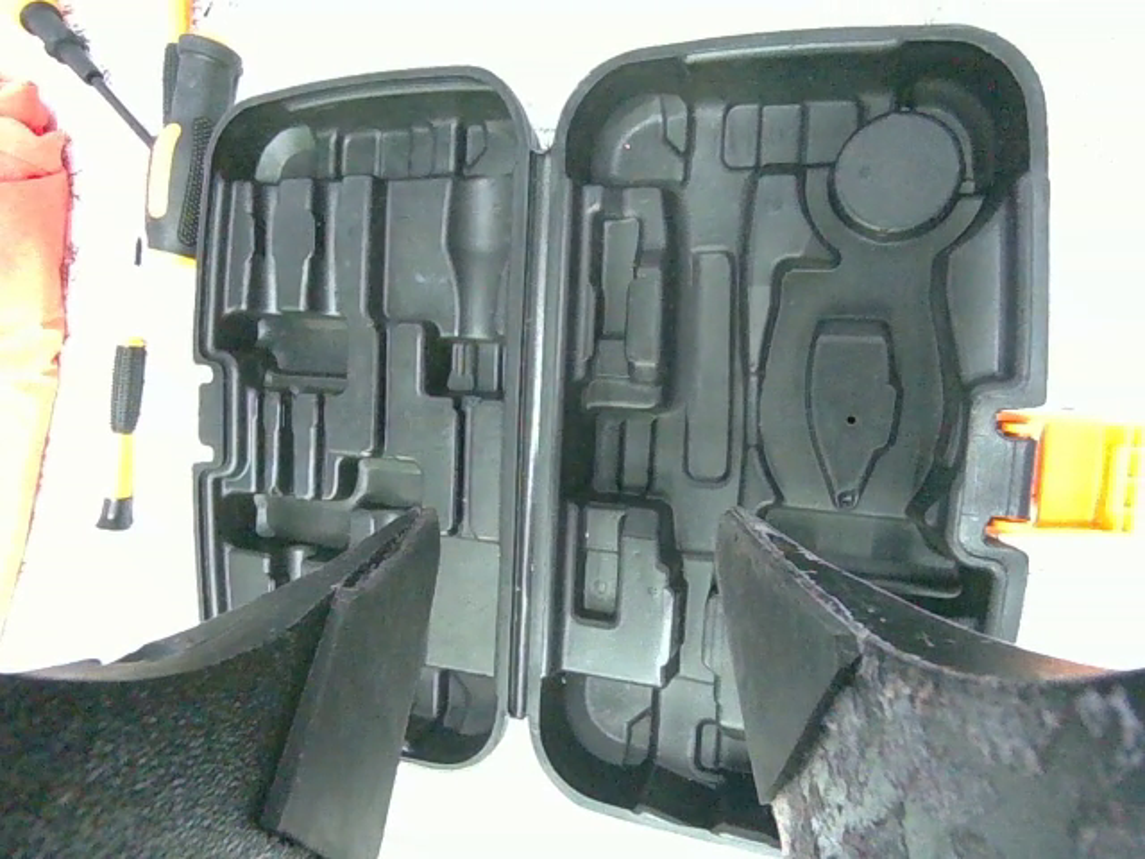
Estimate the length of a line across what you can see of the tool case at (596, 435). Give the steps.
Physical size ≈ 28.5 cm
Opposite edges: (203, 435), (1008, 435)
Size in the image = 1008 − 203 = 805 px
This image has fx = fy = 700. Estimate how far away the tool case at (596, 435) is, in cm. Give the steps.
Depth = focal length × physical size ÷ size in the image = 700 × 28.5 ÷ 805 = 24.8 cm
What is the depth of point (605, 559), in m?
0.240
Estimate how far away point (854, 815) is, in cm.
7.5
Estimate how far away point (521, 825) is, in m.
0.286
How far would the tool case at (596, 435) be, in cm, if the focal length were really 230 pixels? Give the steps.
Depth = focal length × physical size ÷ size in the image = 230 × 28.5 ÷ 805 = 8.1 cm
